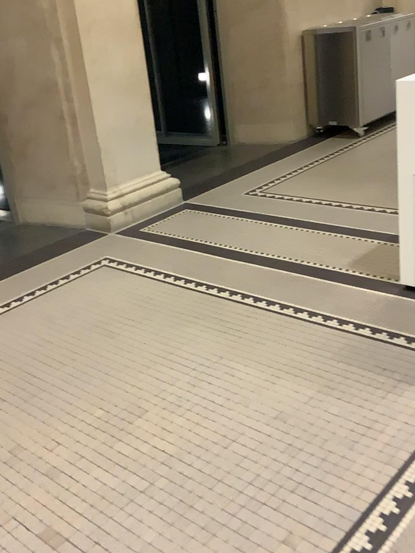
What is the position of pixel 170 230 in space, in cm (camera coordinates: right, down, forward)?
(-25, -30, 439)

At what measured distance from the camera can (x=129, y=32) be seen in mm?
4397

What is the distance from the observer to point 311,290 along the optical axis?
11.0 feet

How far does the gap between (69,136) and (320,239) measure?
6.08 feet

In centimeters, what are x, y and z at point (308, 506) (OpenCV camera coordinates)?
(29, 67, 201)

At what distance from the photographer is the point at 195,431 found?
2407 mm

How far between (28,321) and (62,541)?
158cm

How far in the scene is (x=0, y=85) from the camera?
4.49 meters

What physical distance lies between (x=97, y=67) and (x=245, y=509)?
3.18 m

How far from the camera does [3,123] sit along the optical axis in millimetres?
4609

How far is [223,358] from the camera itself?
2.84m

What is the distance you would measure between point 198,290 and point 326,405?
4.03ft

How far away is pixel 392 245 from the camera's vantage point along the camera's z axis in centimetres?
376

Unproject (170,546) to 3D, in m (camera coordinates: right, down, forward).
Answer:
(-0.11, 0.76, 1.93)

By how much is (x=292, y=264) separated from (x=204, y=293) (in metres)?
0.54

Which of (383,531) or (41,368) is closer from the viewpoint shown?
(383,531)

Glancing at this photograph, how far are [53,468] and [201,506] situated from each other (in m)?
0.56

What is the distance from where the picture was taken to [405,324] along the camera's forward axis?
2.93 metres

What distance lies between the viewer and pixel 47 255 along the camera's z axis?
424 centimetres
